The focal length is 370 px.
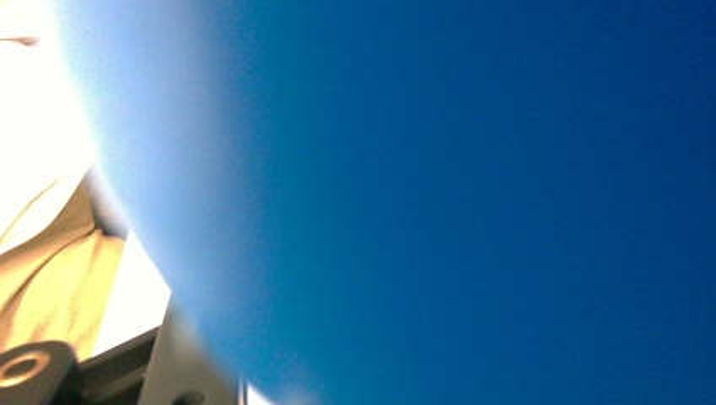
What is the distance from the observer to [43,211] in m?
0.284

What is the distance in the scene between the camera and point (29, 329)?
9.58 inches

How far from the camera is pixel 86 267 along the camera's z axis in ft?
0.929

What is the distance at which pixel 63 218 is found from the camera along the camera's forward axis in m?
0.301

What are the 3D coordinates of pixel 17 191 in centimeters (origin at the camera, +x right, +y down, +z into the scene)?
(-25.5, -0.9, 27.4)

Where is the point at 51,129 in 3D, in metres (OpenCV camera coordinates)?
(-0.253, -0.062, 0.302)

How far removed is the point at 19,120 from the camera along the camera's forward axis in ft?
0.946

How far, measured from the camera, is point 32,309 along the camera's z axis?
0.250 meters

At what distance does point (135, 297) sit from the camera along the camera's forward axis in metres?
0.162

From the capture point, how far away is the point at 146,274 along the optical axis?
0.554 feet

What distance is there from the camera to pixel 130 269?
17.0cm

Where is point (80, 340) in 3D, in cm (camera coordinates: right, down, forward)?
(-18.8, 9.3, 24.7)
